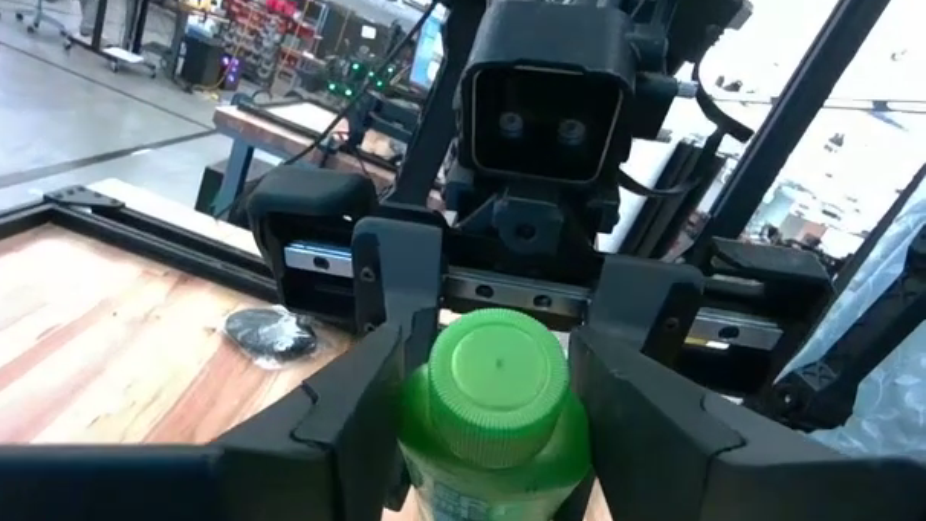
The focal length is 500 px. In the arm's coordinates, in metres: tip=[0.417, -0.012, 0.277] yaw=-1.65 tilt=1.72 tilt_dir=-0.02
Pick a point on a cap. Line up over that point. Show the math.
Cap: at (500, 370)
Going straight down, the gripper lands at: (423, 491)
Gap right in the picture: about -0.004 m
Gap up in the picture: about -0.028 m, after correcting for the viewing angle (in raw pixels, the point is above the landing spot)
Picture right, in the arm's axes = (cos(yaw), sin(yaw)) = (cos(-1.65), sin(-1.65)) = (-0.079, -0.997)
Picture up, in the arm's axes = (-sin(yaw), cos(yaw)) = (0.997, -0.079)
Move = gap right * picture right + gap up * picture up = -0.004 * (-0.079, -0.997) + (-0.028) * (0.997, -0.079) = (-0.028, 0.006) m
Target = tip + move = (0.417, -0.012) + (-0.028, 0.006) = (0.389, -0.006) m
Distance to move = sqrt((-0.028)^2 + 0.006^2) = 0.029 m
Lined up already (within 0.02 m)? 0.029 >= 0.02, so no
